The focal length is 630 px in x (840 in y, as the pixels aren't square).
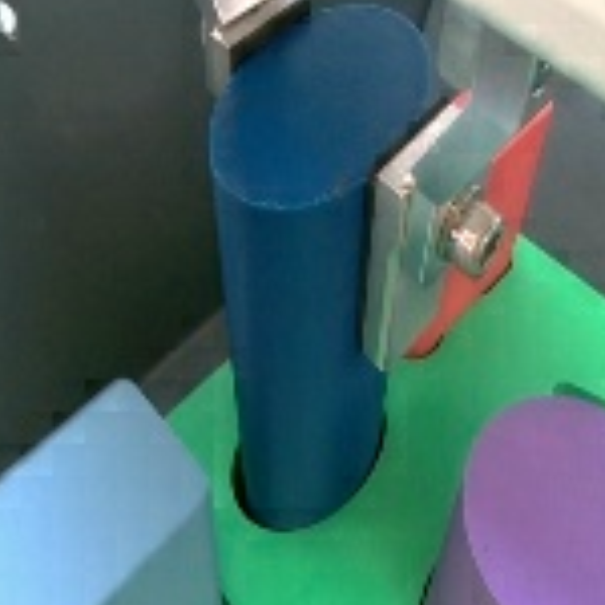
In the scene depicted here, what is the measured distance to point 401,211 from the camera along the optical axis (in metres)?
0.11

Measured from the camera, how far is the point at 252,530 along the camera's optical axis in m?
0.18

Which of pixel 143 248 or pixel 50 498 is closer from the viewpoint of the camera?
pixel 50 498

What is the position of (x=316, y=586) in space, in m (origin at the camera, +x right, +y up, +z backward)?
(0.004, -0.058, -0.168)

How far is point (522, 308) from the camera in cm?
23.0

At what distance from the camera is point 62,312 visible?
23.8 cm

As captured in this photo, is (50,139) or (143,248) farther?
(143,248)

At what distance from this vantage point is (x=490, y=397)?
0.21 m

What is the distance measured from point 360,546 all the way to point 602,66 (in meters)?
0.13

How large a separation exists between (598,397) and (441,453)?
59mm

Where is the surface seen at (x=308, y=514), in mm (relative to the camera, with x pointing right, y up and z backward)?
(2, -45, -173)

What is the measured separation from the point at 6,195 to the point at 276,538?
0.13 meters

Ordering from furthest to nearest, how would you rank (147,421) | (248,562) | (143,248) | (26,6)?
(143,248), (26,6), (248,562), (147,421)

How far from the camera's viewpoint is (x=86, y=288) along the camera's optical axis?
0.797ft

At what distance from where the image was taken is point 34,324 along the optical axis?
230mm

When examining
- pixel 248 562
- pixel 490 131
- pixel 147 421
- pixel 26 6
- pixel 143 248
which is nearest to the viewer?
pixel 490 131

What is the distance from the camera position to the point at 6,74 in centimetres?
20.5

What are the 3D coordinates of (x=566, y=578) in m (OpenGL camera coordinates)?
(0.051, -0.040, -0.118)

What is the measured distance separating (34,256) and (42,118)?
0.118 ft

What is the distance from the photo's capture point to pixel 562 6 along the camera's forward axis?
2.81 inches

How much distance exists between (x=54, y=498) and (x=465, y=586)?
84 mm

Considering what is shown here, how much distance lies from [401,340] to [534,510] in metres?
0.04

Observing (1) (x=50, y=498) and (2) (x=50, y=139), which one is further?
(2) (x=50, y=139)
